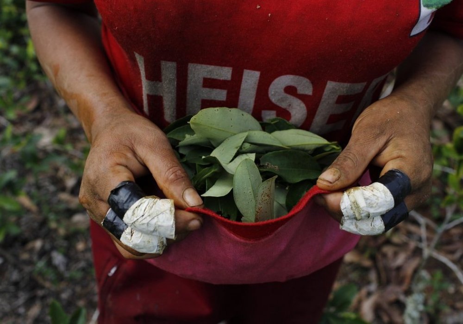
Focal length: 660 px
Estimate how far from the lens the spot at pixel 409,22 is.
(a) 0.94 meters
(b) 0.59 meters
(b)
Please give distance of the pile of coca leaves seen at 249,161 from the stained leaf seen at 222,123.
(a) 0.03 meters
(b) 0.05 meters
(b)
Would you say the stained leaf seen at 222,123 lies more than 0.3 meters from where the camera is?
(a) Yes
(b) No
(a)
